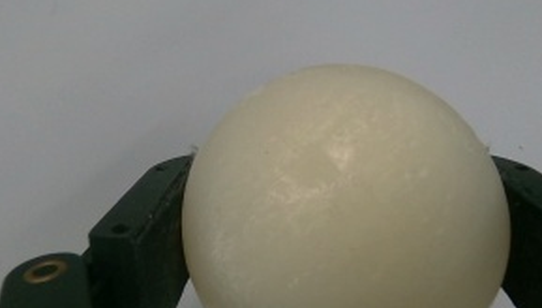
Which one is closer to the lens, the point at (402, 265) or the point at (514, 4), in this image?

point at (402, 265)

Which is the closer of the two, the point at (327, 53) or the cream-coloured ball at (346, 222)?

cream-coloured ball at (346, 222)

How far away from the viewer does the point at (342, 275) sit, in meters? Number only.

0.066

